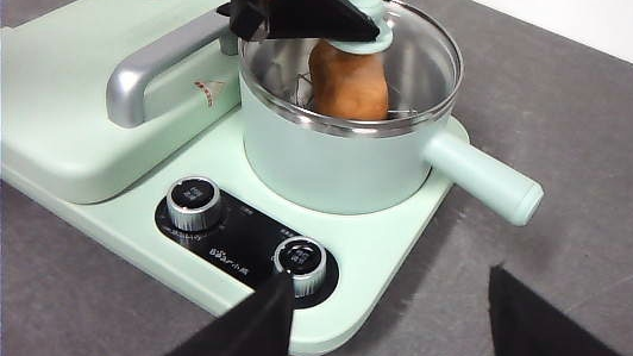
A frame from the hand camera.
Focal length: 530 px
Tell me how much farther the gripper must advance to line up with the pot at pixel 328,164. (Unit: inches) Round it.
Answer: Approximately 9 in.
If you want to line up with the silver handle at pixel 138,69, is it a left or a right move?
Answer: Left.
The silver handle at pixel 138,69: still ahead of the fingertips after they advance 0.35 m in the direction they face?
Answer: No
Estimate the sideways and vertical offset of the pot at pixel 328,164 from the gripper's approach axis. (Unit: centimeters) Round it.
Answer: You'd move 4 cm left and 6 cm down.
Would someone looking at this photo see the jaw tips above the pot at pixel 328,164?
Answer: No.
